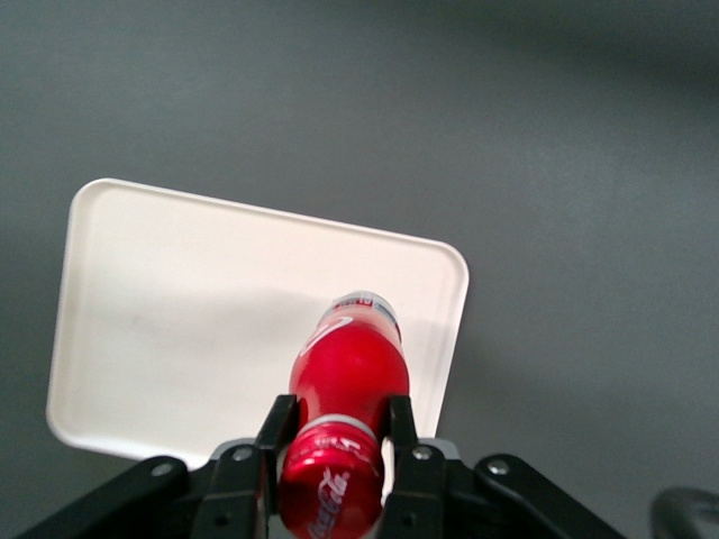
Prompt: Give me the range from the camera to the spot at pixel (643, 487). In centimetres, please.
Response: 43.5 centimetres

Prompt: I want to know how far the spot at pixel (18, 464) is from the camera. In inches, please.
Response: 17.3 inches

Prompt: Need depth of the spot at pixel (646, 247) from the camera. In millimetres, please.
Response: 415 millimetres

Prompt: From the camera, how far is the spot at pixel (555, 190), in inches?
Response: 16.2 inches

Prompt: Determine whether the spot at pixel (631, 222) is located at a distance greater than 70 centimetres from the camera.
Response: no

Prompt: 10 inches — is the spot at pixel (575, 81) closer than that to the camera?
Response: no

